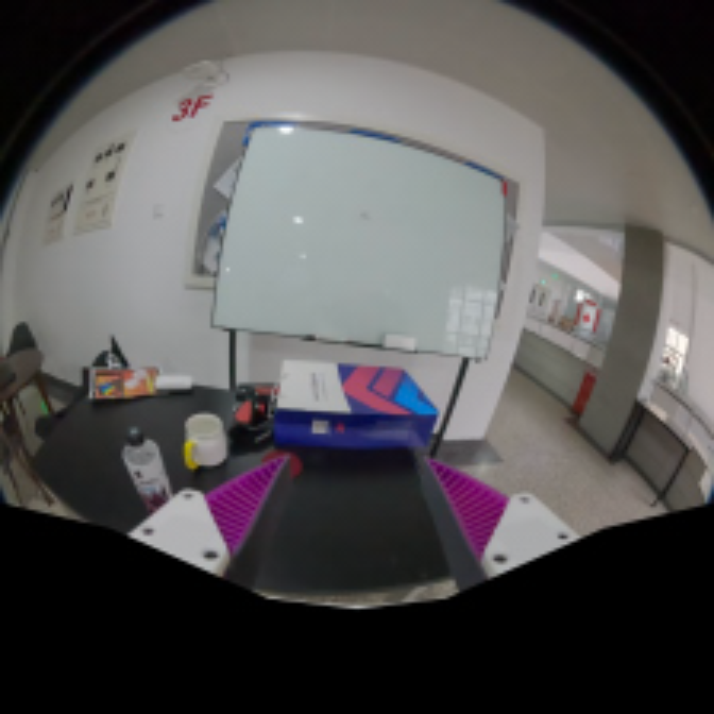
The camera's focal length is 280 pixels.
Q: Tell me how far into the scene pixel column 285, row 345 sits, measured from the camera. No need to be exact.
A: 1.4 m.
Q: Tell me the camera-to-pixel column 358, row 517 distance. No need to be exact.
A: It's roughly 0.5 m from the lens.
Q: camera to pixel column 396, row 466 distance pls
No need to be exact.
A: The depth is 0.6 m.
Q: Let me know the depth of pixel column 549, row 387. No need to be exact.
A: That's 3.5 m.
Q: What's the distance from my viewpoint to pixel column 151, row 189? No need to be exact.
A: 1.0 m, roughly.
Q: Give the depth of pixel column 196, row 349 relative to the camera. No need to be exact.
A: It's 1.4 m away.
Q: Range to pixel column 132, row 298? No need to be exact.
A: Approximately 1.2 m.
